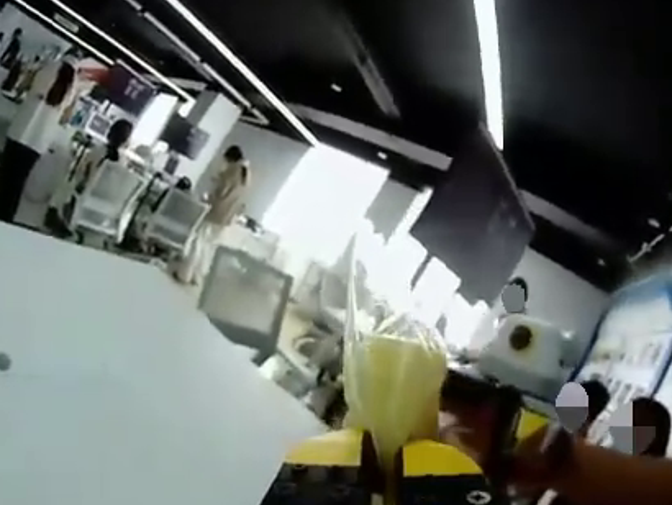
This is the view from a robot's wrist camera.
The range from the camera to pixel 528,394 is 0.8 ft.
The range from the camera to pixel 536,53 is 5.4 ft.
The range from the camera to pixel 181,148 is 10.5 ft.
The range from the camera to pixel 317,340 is 7.8 ft.
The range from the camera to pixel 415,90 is 9.9 ft.
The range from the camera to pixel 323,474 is 0.3 ft.
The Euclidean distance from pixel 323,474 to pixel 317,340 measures 7.7 ft.
